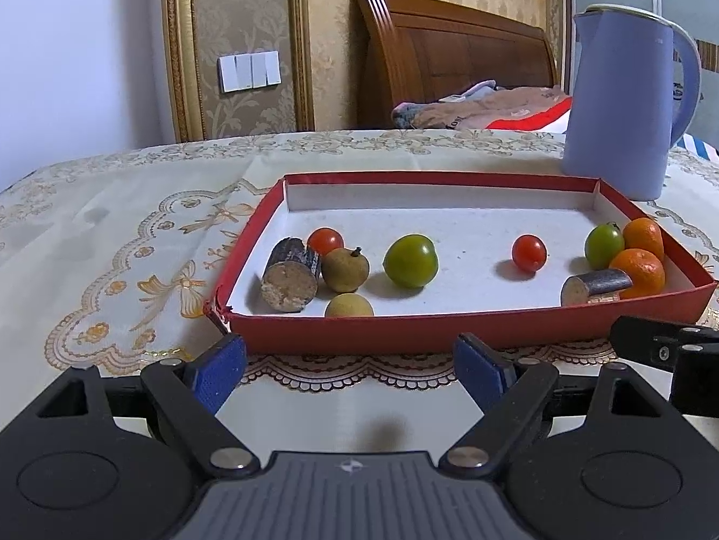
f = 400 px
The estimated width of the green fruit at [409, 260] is 3.3 cm.
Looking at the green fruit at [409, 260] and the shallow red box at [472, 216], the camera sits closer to the green fruit.
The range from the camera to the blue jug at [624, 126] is 37.6 cm.
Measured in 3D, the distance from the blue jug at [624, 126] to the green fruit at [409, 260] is 34.3 cm.
